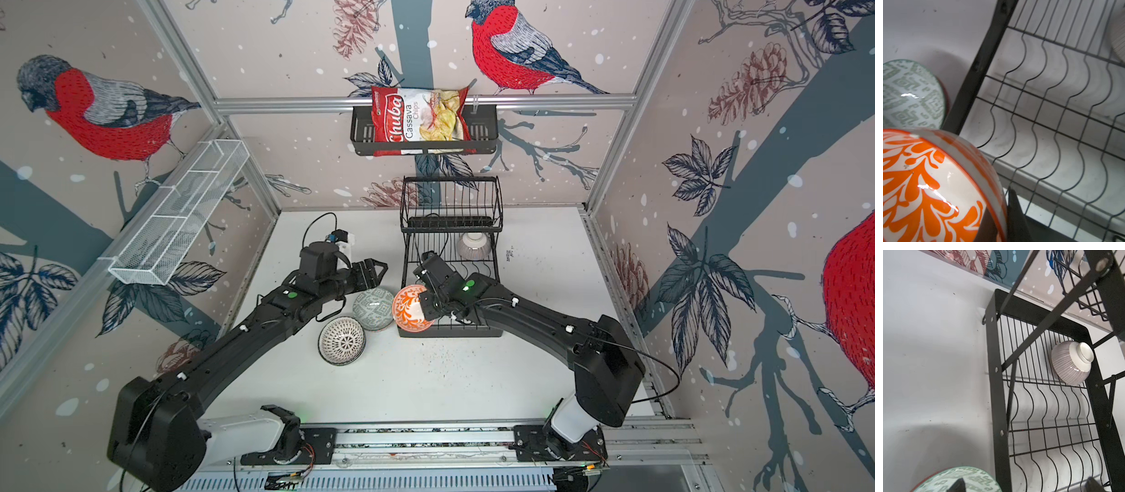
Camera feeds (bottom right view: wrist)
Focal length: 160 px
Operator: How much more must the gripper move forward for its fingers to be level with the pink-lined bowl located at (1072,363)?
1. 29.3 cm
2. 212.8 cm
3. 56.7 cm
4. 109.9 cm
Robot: 1. 29.3 cm
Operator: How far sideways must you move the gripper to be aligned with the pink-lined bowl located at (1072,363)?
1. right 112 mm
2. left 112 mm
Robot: 1. right 112 mm
